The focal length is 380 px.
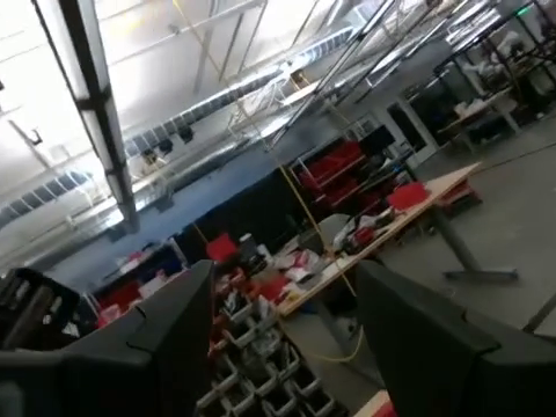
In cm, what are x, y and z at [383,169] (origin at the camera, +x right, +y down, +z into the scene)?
(129.5, -48.0, 474.3)

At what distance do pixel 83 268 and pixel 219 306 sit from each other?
3091mm

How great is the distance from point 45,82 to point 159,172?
204.7 cm

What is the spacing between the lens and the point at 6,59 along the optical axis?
230.5 centimetres

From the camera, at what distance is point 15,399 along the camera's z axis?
0.033 m

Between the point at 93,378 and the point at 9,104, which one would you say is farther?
the point at 9,104

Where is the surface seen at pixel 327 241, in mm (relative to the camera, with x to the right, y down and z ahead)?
(374, 257, 2952)

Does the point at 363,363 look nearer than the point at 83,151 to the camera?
Yes

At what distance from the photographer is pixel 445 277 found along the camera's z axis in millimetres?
3147

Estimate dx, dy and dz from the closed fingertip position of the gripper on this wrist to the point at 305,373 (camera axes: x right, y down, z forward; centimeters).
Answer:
(15.0, 93.5, 206.0)

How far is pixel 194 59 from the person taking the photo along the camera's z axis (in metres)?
3.629

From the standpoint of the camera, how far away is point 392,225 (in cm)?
256.2

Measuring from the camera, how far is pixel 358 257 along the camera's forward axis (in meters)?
2.378

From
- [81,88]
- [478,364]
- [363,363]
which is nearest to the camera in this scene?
[478,364]

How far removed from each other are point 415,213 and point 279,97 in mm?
3194

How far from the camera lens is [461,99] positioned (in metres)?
5.519

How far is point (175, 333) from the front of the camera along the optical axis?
0.218 feet

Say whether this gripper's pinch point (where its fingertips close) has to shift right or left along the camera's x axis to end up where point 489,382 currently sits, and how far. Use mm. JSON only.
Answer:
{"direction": "right", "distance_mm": 30}

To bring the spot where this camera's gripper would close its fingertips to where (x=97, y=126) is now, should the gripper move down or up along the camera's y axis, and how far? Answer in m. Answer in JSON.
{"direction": "up", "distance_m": 0.510}

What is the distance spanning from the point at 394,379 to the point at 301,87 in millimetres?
5405

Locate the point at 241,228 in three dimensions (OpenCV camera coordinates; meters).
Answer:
(-0.485, 0.262, 4.830)

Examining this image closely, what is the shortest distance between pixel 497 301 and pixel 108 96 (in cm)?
263.7

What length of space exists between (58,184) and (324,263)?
110.50 inches

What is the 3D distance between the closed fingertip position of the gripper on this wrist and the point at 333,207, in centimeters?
481.8

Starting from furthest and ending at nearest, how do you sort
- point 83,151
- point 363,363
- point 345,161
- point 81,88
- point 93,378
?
point 345,161, point 83,151, point 363,363, point 81,88, point 93,378

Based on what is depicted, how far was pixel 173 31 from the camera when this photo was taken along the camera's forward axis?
306.1cm

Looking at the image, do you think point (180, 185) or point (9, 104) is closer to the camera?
point (9, 104)
